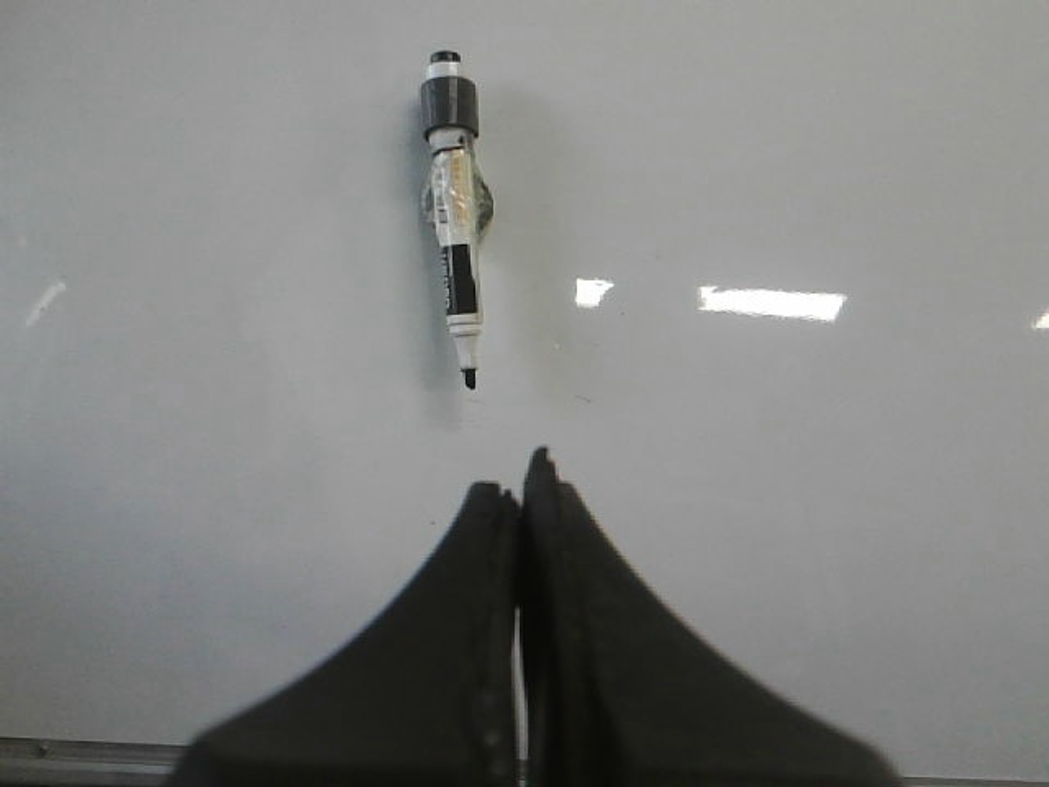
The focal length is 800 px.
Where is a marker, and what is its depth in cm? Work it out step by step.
Position in the image: (454, 213)
Edges: (435, 53), (478, 334)
Size in pixels = sqrt((478 - 435)^2 + (334 - 53)^2) = 284 px
Actual size: about 11.5 cm
Depth = focal length * actual size / size in pixels = 800 * 11.5 / 284 = 32.4 cm
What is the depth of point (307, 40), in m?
0.353
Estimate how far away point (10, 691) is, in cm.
35.3
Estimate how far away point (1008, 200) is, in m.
0.357
